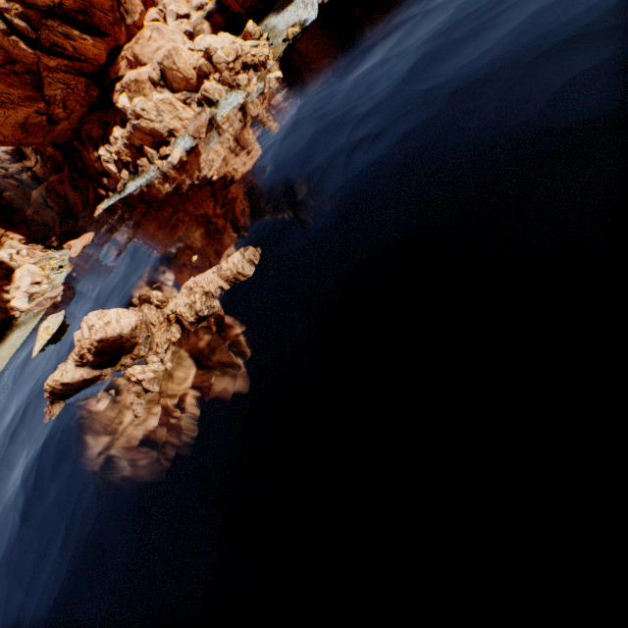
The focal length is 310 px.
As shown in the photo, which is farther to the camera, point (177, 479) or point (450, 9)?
point (450, 9)

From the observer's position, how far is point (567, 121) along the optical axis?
970 centimetres

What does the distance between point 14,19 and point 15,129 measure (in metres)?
14.9

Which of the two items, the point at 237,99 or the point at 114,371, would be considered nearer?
the point at 114,371

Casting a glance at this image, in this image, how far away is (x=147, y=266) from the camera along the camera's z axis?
2472 centimetres

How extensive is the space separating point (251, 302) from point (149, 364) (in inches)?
253

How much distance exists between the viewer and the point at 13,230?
2074 inches

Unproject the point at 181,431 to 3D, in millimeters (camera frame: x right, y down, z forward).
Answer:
(-5144, 4537, 12148)

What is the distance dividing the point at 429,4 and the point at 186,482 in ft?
101

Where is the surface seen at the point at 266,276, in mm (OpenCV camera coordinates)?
(-2208, -1753, 14570)

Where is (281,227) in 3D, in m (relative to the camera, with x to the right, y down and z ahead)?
(-1.69, -4.48, 16.19)

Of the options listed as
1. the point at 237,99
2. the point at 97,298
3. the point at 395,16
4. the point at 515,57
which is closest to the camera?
the point at 515,57

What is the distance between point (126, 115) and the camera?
47438 millimetres

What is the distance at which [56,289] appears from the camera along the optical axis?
3800cm

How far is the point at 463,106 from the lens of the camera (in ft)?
42.7

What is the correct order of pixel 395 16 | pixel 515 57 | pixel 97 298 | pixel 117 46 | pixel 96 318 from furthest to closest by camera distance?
1. pixel 117 46
2. pixel 97 298
3. pixel 395 16
4. pixel 96 318
5. pixel 515 57

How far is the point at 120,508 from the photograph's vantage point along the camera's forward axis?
11742 millimetres

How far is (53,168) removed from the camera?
2773 inches

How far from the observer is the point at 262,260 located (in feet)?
50.9

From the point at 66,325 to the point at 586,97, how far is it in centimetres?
3743

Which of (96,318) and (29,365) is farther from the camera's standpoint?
(29,365)

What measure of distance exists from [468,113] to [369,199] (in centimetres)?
509

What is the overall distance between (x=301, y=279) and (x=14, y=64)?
57.2m
